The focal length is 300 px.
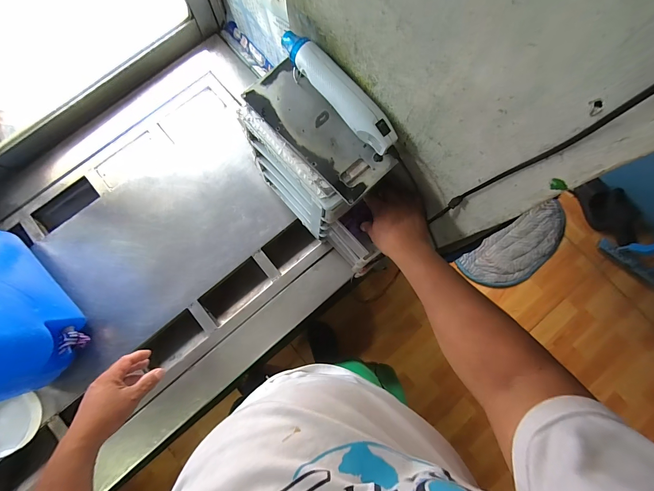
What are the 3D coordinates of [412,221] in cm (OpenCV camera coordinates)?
(12.8, -3.6, 45.9)

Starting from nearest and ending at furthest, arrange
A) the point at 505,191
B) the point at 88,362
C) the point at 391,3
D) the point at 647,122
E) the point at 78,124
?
the point at 647,122 → the point at 391,3 → the point at 505,191 → the point at 88,362 → the point at 78,124

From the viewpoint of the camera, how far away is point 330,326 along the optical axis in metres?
1.171

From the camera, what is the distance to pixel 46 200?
66.7 centimetres

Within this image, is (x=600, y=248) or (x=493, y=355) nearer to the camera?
(x=493, y=355)

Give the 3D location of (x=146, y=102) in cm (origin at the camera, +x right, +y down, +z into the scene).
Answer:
(-41.7, -33.2, 70.6)

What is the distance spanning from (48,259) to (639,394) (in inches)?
72.63

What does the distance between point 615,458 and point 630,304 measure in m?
1.333

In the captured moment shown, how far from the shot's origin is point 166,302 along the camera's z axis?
65.3cm

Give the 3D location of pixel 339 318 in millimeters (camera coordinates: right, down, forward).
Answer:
(50, 279, 1166)

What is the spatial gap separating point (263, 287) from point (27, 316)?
0.386 metres

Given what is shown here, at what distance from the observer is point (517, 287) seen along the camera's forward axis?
3.939 feet

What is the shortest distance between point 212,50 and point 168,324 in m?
0.652

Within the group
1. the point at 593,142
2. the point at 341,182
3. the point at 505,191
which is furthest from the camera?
the point at 341,182

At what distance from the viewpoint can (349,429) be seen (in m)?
0.285

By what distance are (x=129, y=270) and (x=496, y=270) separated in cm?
122.3

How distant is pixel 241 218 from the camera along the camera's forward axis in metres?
0.672

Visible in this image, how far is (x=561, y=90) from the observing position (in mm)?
235

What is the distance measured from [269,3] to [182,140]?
33.5cm

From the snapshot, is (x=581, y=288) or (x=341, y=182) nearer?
(x=341, y=182)

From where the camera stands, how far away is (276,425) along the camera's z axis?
295 millimetres

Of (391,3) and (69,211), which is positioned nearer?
(391,3)

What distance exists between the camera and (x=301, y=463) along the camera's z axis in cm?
25.6
